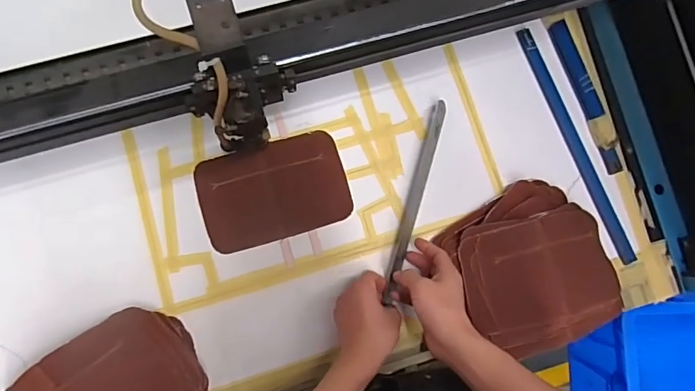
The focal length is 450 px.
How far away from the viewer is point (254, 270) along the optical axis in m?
0.597

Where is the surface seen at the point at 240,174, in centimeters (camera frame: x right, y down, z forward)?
(-14.5, -2.7, 60.9)

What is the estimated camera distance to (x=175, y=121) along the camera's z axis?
24.18 inches

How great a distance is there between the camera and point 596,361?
29.59 inches

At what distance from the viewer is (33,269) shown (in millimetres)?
565

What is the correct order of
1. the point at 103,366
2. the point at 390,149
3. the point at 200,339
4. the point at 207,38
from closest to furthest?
the point at 207,38
the point at 103,366
the point at 200,339
the point at 390,149

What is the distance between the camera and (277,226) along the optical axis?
606 mm

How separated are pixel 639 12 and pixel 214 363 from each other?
0.724 metres

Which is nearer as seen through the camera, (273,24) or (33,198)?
(273,24)

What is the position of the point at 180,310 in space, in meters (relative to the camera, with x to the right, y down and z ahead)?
(-0.217, 0.150, 0.576)

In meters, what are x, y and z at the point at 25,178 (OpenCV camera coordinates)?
(-0.412, -0.020, 0.576)

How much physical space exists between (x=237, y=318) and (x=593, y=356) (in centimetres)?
60.2

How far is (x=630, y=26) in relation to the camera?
63.5cm

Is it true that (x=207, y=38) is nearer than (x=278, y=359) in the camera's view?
Yes

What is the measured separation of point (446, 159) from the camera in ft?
2.066

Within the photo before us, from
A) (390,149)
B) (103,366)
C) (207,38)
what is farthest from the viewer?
(390,149)

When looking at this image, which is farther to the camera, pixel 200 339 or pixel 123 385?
pixel 200 339

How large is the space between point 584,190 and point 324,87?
0.389 meters

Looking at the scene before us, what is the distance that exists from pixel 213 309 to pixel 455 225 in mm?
342

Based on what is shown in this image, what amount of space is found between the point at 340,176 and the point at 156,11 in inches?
13.22

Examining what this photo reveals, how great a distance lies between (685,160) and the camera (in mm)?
606

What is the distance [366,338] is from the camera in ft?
1.644

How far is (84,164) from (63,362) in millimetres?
255
